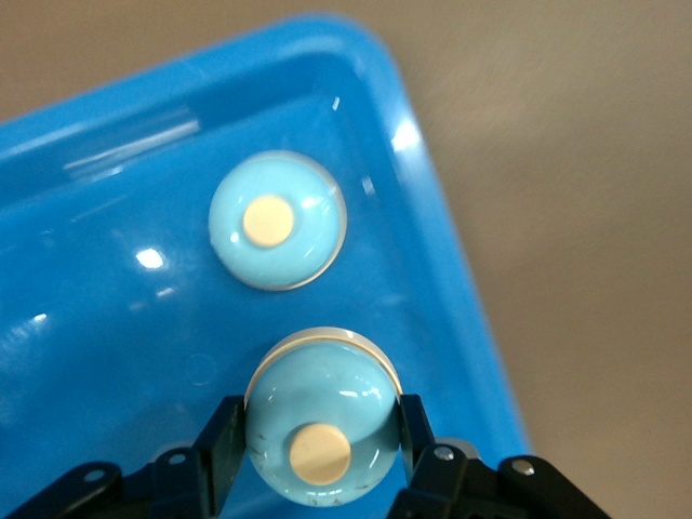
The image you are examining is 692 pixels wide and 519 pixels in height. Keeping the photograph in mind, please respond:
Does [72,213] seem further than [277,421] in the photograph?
Yes

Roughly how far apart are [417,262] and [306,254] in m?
0.053

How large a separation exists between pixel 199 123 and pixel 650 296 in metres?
0.247

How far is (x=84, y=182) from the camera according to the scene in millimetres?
201

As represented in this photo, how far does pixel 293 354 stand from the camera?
5.87 inches

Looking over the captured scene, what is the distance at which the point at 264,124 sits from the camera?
0.668ft

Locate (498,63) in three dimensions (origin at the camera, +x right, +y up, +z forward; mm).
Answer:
(76, 100, 209)

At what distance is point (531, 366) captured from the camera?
22.1cm

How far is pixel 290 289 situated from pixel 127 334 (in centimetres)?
8.5

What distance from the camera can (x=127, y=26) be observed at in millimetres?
201

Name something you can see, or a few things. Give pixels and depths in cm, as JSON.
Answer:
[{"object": "blue bell", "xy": [321, 422], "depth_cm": 13.5}, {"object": "blue tray", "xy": [433, 216], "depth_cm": 18.1}]

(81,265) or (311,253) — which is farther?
(81,265)

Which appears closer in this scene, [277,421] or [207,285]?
[277,421]

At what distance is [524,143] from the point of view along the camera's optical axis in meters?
0.212

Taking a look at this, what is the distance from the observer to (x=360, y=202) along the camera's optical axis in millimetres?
208

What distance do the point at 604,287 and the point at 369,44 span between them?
0.170m

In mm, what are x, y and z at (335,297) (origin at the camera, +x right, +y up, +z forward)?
(-6, -18, 211)

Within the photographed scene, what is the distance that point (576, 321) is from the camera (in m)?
0.220
